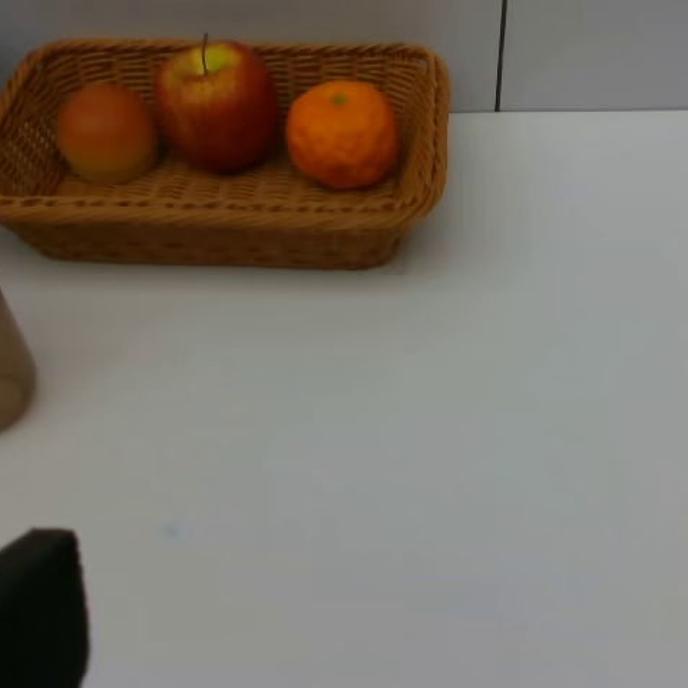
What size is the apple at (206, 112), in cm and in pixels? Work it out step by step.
Real size ≈ 7.9 cm
Edges: (165, 131), (272, 83)
Apparent size = √((272 - 165)² + (131 - 83)²) = 117 px
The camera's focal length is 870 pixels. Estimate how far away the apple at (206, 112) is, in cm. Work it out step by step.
Depth = focal length · real size / apparent size = 870 · 7.9 / 117 = 58.7 cm
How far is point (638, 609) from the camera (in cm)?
41.1
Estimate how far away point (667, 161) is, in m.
0.647
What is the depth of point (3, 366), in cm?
45.4
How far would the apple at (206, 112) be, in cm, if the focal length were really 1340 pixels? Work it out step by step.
Depth = focal length · real size / apparent size = 1340 · 7.9 / 117 = 90.5 cm
